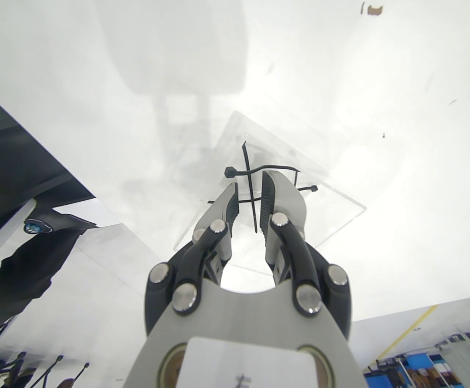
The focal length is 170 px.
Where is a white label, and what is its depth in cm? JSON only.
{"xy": [211, 363], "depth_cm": 4.4}
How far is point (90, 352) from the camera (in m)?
2.070
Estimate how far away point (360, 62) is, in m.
0.097
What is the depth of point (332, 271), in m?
0.068
